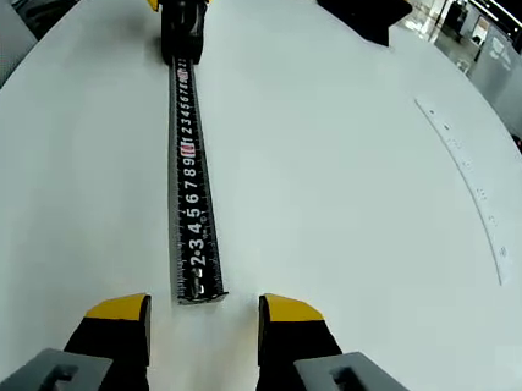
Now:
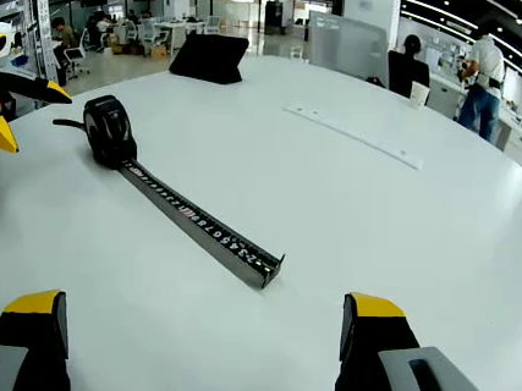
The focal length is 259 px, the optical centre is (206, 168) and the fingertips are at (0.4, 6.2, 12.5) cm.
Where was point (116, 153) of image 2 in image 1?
[174, 47]
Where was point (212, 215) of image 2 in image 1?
[208, 170]
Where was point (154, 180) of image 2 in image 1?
[192, 93]
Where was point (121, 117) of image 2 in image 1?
[190, 8]
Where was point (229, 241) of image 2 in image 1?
[196, 217]
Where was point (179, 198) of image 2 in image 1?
[196, 127]
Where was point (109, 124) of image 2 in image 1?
[175, 11]
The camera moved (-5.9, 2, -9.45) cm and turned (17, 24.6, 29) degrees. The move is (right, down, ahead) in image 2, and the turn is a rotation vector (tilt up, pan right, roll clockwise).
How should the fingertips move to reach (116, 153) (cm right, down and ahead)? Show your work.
Same point in image 1: (174, 47)
Lens distortion: large, but it has little effect on this depth
With the camera's turn undone = (174, 47) rotated by (-17, -24.6, -29) degrees = (13, 178)
Parallax in x = 13 − 116 = -103 px
Pixels from centre = 13 − 206 = -193 px
Depth = (focal length × move right − pixels from centre × move ahead) ÷ parallax = (259 × (-5.9) − (-193) × (-9.45)) ÷ (-103) = (-1528.1 − 1823.85) ÷ (-103) = -3351.95 ÷ (-103) = 32.5 cm
Right of the camera ≈ -11.7 cm
Down from the camera ≈ -2.0 cm
Offset = (right, down, depth) − fingertips = (-11.7, -2.0, 32.5) − (0.4, 6.2, 12.5) = (-12.1, -8.2, 20.0) cm
Between the fingers? no
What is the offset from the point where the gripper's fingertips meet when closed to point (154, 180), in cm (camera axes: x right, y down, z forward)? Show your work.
Same point in image 1: (192, 93)
Lens distortion: small
With the camera's turn undone = (192, 93) rotated by (-17, -24.6, -29) degrees = (57, 213)
Parallax in x = 57 − 154 = -97 px
Pixels from centre = 57 − 206 = -149 px
Depth = (focal length × move right − pixels from centre × move ahead) ÷ parallax = (259 × (-5.9) − (-149) × (-9.45)) ÷ (-97) = (-1528.1 − 1408.05) ÷ (-97) = -2936.15 ÷ (-97) = 30.3 cm
Right of the camera = (x − centre x) × depth ÷ focal length = (154 − 206) × 30.3 ÷ 259 = -6.1 cm
Down from the camera = (y − centre y) × depth ÷ focal length = (180 − 168) × 30.3 ÷ 259 = 1.4 cm
Offset = (right, down, depth) − fingertips = (-6.1, 1.4, 30.3) − (0.4, 6.2, 12.5) = (-6.5, -4.8, 17.8) cm
Between the fingers? no
